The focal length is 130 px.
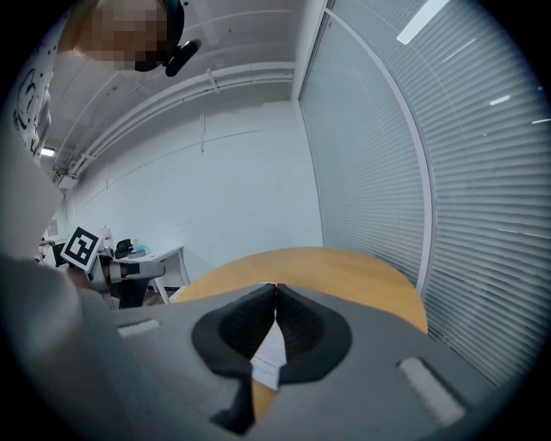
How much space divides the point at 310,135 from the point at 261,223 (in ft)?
3.88

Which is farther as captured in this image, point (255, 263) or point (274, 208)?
point (274, 208)

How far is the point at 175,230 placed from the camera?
1.61 m

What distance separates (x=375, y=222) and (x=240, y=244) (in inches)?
57.67

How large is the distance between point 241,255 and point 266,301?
165.8cm

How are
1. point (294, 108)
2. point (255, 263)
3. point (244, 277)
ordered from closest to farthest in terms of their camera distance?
point (244, 277)
point (255, 263)
point (294, 108)

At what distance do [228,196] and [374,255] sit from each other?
1.61 m

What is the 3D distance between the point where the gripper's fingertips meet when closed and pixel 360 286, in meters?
0.48

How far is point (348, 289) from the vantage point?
0.41m

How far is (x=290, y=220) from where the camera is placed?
5.208 feet

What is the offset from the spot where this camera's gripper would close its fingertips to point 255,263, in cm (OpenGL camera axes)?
(-12.2, -22.4, -69.7)

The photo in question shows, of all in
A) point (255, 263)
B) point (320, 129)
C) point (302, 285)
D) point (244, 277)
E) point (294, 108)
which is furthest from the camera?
point (294, 108)

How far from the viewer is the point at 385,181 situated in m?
0.50

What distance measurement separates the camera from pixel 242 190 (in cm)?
160.5

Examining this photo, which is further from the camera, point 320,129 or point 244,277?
point 320,129

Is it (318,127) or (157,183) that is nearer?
(318,127)

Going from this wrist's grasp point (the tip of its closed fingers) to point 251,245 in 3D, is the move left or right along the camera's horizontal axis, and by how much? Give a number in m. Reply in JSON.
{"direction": "left", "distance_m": 0.295}

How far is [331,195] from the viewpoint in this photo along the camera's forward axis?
108.7 centimetres

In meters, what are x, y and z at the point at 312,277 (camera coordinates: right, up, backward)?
(0.167, -0.258, -0.540)

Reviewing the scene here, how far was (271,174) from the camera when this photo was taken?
158.7cm

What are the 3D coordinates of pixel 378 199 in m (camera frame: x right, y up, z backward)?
(0.534, 0.107, -0.568)

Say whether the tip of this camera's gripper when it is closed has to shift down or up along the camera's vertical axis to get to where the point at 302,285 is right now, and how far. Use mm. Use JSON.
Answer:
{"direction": "down", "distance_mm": 218}

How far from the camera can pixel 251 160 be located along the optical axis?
1.60 m

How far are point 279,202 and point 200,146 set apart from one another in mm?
1408

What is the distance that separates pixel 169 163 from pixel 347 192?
2329 mm

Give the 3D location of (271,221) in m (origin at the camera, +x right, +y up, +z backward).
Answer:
(-0.047, -0.023, -1.606)

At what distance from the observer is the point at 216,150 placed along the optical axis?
1.59 metres
